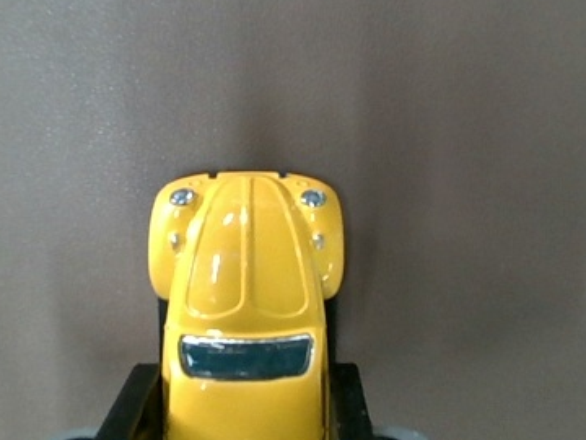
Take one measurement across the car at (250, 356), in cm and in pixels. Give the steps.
Actual size ≈ 3.8 cm
Endpoints: (161, 356), (329, 356)
Apparent size = 329 - 161 = 168 px
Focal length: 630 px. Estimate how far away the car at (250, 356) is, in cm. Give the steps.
Distance = focal length × actual size / apparent size = 630 × 3.8 / 168 = 14.2 cm
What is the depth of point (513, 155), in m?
0.168
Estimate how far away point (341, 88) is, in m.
0.163
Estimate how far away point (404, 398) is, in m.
0.173
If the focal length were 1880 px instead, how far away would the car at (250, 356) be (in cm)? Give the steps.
Distance = focal length × actual size / apparent size = 1880 × 3.8 / 168 = 42.5 cm
